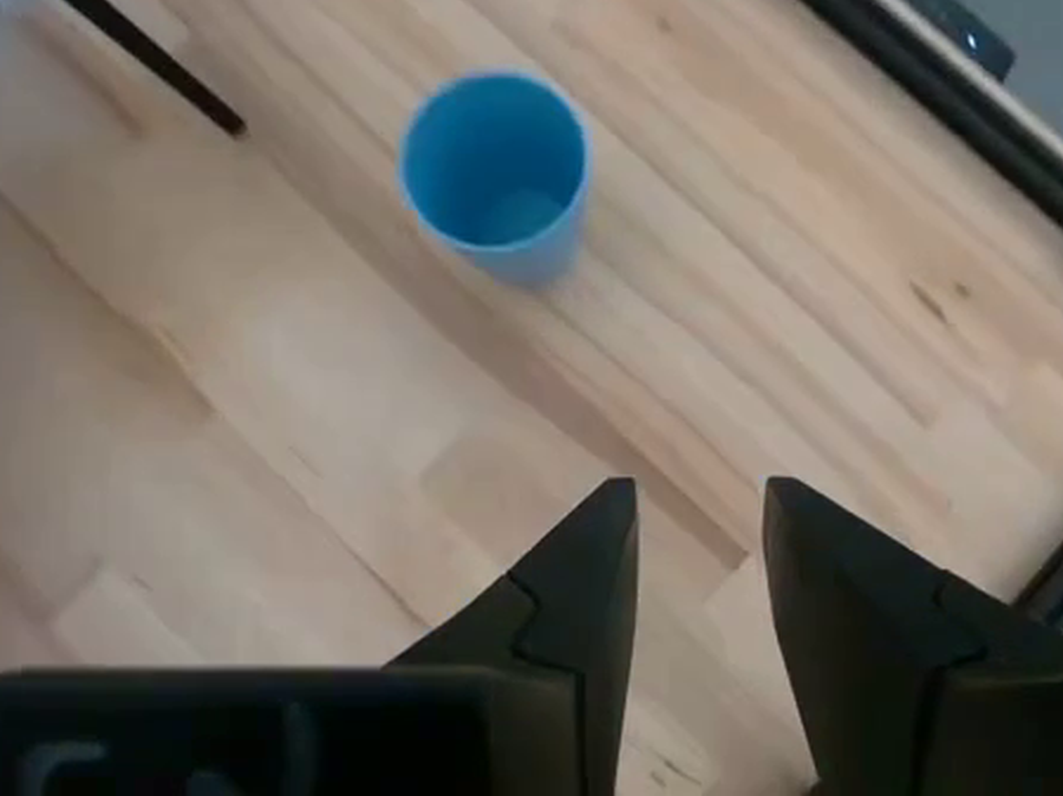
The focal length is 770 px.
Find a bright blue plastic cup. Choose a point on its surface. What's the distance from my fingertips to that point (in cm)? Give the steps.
Where the fingertips would meet: pixel (712, 505), depth ≈ 10.9 cm
Bright blue plastic cup: pixel (494, 159), depth ≈ 38.3 cm
Forward = object depth - fingertip depth = 38.3 - 10.9 = 27.4 cm
Right of the fingertips ≈ -8.1 cm
Down from the fingertips ≈ -12.5 cm
Total distance = √(forward² + right² + down²) = √(27.4² + (-8.1)² + (-12.5)²) = 31.2 cm
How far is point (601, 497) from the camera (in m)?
0.10
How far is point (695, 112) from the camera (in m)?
0.43
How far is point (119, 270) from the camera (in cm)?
41.0
